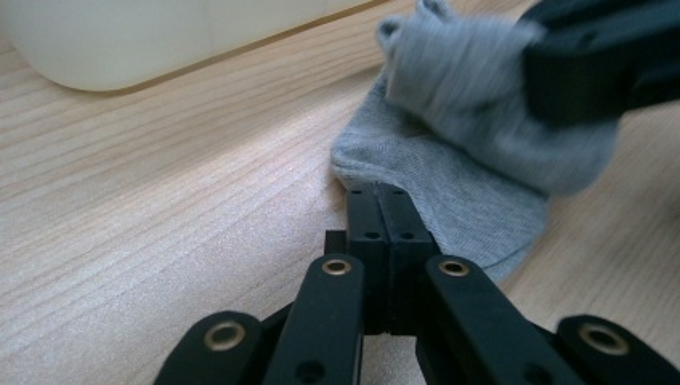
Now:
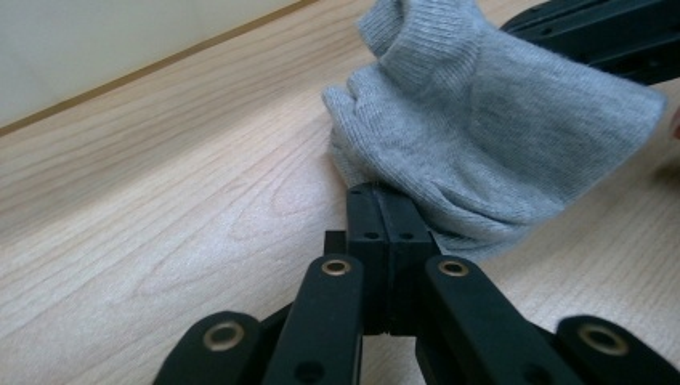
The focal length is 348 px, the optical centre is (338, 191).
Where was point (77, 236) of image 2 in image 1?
[249, 165]
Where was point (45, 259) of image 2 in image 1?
[226, 181]
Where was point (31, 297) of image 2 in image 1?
[222, 210]
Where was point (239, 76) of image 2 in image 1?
[354, 49]
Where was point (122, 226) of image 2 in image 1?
[286, 159]
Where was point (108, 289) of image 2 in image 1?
[286, 207]
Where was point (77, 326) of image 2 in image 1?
[268, 234]
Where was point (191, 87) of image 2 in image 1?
[315, 54]
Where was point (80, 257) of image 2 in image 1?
[256, 181]
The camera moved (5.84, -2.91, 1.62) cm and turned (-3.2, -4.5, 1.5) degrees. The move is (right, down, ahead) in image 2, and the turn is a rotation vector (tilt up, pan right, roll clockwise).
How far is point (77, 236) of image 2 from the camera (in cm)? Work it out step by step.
Match in image 1: (249, 165)
Lens distortion: small
Corrected for the turn = (249, 165) rotated by (3.2, 4.5, -1.5) degrees = (276, 148)
Shift in x = 276 − 77 = 199 px
Pixels from centre = 276 − 338 = -62 px
Depth = (focal length × move right − pixels from centre × move ahead) / shift = (348 × 5.84 − (-62) × 1.62) / 199 = (2032.32 − (-100.44)) / 199 = 2132.76 / 199 = 10.7 cm
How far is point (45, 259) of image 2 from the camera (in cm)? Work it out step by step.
Match in image 1: (226, 181)
Lens distortion: small
Corrected for the turn = (226, 181) rotated by (3.2, 4.5, -1.5) degrees = (255, 164)
Shift in x = 255 − 45 = 210 px
Pixels from centre = 255 − 338 = -83 px
Depth = (focal length × move right − pixels from centre × move ahead) / shift = (348 × 5.84 − (-83) × 1.62) / 210 = (2032.32 − (-134.46)) / 210 = 2166.78 / 210 = 10.3 cm
